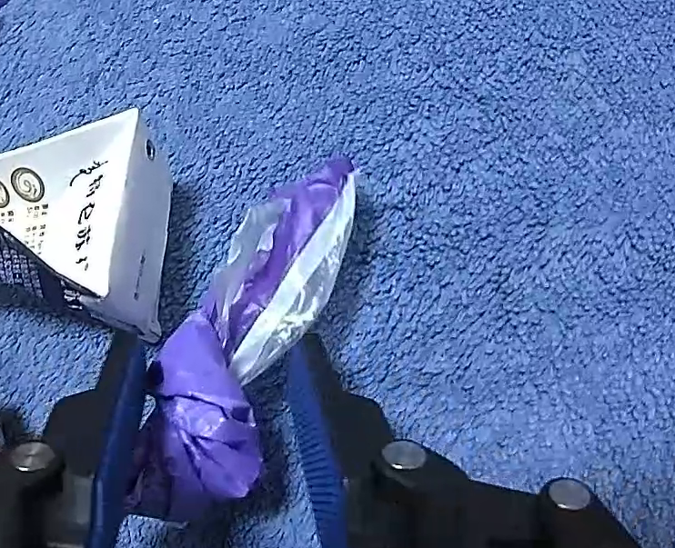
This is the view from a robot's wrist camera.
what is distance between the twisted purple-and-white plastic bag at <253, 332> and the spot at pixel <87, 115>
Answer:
About 12.1 cm.
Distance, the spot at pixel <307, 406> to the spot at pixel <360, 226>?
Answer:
About 5.6 cm.
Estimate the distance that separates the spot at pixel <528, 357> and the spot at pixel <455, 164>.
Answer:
About 5.4 cm.
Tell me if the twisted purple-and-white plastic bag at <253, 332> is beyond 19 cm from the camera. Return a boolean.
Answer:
False
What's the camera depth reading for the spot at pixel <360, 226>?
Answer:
About 14.5 cm.
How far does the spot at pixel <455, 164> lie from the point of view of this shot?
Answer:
About 14.4 cm.
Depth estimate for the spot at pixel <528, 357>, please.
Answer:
About 12.5 cm.
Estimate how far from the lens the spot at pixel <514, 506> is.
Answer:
About 7.8 cm.
